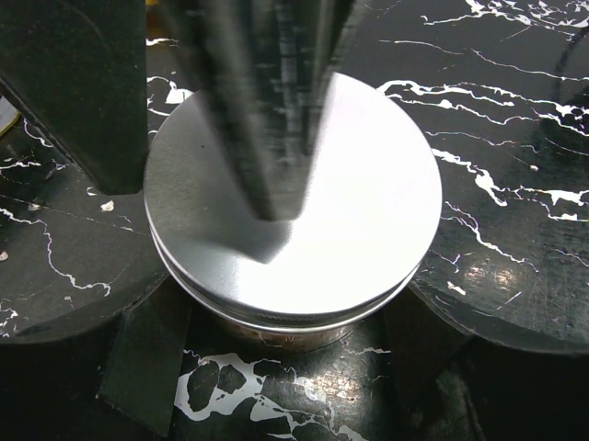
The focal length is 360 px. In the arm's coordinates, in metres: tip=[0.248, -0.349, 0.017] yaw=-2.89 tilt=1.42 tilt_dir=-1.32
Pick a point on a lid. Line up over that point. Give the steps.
Lid: at (368, 193)
Where the gripper would land: (291, 270)
Gap right in the image ≈ 0.022 m
Gap up in the image ≈ -0.004 m
Image right, in the arm's axes = (cos(yaw), sin(yaw)) = (cos(-2.89), sin(-2.89)) = (-0.969, -0.249)
Image up, in the arm's axes = (-sin(yaw), cos(yaw)) = (0.249, -0.969)
Move = gap right × image right + gap up × image up = 0.022 × (-0.969, -0.249) + (-0.004) × (0.249, -0.969) = (-0.022, -0.002) m
Target = tip + move = (0.248, -0.349) + (-0.022, -0.002) = (0.226, -0.351) m
Distance to move = √((-0.022)² + (-0.002)²) = 0.022 m
Lined up before the move (within 0.02 m)? 0.022 ≥ 0.02, so no
